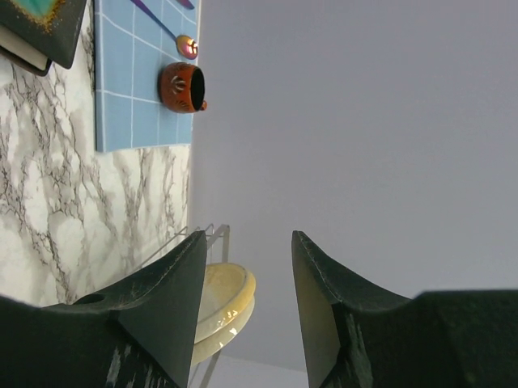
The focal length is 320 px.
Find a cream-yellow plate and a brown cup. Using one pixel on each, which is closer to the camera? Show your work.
Cream-yellow plate: pixel (229, 283), depth ≈ 42.1 cm
Brown cup: pixel (180, 81), depth ≈ 49.6 cm
Depths: 42.1 < 49.6
Closer to the camera: cream-yellow plate
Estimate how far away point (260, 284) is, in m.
0.750
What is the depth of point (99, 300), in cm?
7.3
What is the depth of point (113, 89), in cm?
39.6
